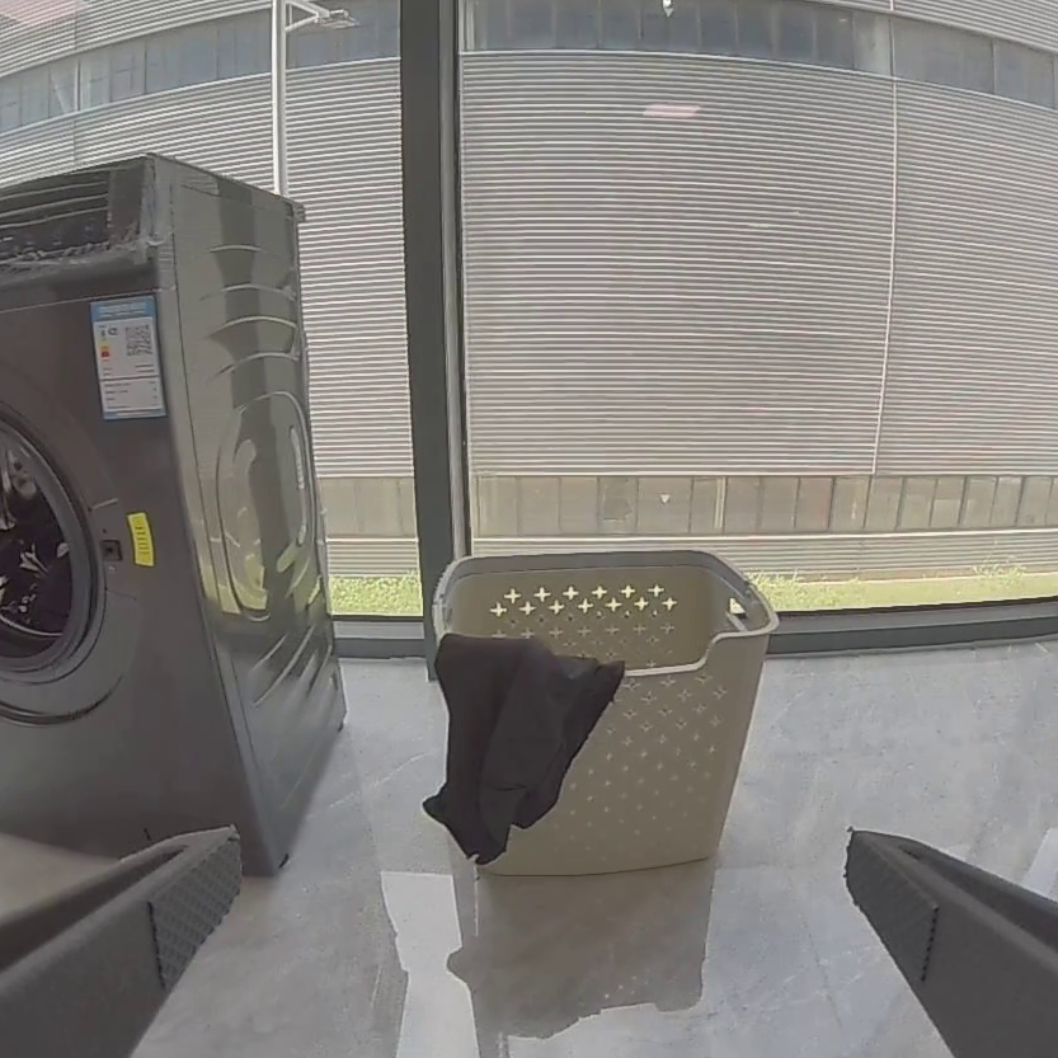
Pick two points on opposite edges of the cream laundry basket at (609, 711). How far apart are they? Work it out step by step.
True size ≈ 42.3 cm
Opposite edges: (602, 550), (617, 871)
Size in the image = √((617 − 602)² + (871 − 550)²) = 321 px
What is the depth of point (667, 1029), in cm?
56.5
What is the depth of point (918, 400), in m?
1.185
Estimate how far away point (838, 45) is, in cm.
97.4
